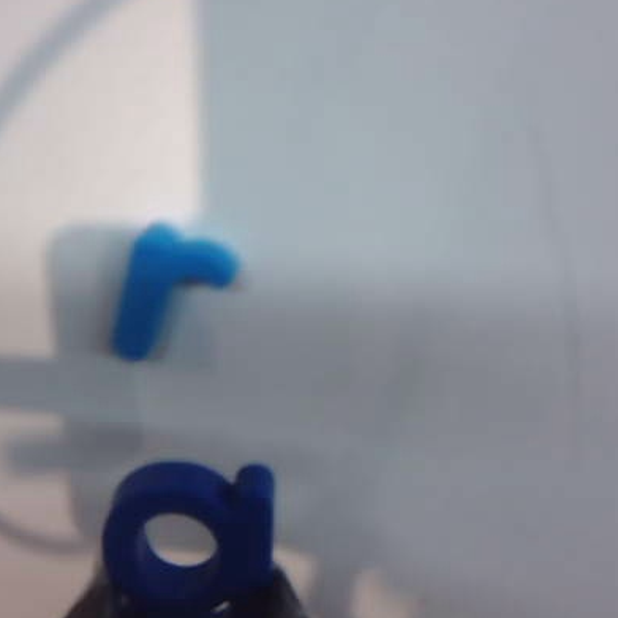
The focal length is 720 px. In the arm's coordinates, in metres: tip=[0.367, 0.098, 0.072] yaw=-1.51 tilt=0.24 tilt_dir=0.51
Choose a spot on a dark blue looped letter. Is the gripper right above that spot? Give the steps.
Dark blue looped letter: at (185, 538)
Going straight down, the gripper lands at: (199, 553)
Offset right in the picture ≈ -0.009 m
Offset up in the picture ≈ -0.021 m, after correcting for the viewing angle (in raw pixels, the point is above the landing spot)
Picture right, in the arm's axes = (cos(yaw), sin(yaw)) = (cos(-1.51), sin(-1.51)) = (0.061, -0.998)
Picture up, in the arm's axes = (-sin(yaw), cos(yaw)) = (0.998, 0.061)
Move = offset right × picture right + offset up × picture up = -0.009 × (0.061, -0.998) + (-0.021) × (0.998, 0.061) = (-0.022, 0.008) m
New position = tip + move = (0.367, 0.098) + (-0.022, 0.008) = (0.345, 0.106) m
Distance to move = √((-0.022)² + 0.008²) = 0.023 m
Lined up (within 0.02 m)? 0.023 ≥ 0.02, so no
